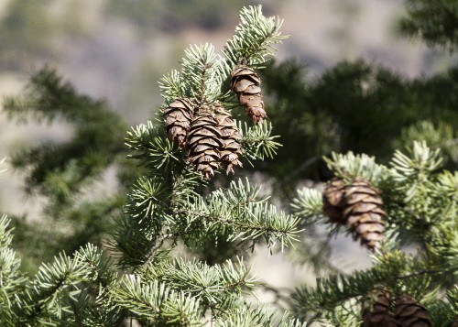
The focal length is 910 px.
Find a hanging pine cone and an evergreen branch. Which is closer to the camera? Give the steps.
Hanging pine cone: at (228, 138), depth ≈ 66.8 cm
Evergreen branch: at (365, 282), depth ≈ 76.6 cm
Depths: 66.8 < 76.6
Closer to the camera: hanging pine cone
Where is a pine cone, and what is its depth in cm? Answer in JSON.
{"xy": [355, 209], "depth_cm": 81.1}
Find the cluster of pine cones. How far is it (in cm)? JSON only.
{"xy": [214, 125], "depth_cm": 65.9}
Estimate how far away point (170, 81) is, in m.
0.697
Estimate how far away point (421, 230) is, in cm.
84.8
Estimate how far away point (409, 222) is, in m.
0.848
